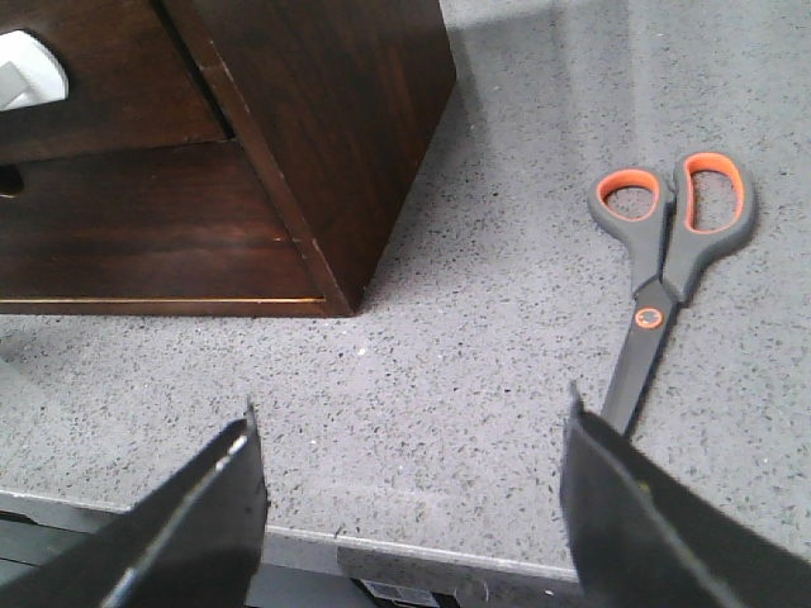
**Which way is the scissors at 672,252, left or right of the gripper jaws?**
right

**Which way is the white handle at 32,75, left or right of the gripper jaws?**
left

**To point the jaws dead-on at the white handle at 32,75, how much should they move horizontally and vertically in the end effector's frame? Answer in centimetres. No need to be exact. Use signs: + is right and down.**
(-15, -6)

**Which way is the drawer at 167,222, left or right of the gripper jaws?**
left

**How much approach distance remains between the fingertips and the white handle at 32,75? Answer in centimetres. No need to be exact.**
17

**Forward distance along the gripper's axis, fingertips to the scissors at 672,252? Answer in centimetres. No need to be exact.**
17

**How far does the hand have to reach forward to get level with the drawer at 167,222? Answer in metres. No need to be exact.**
0.21

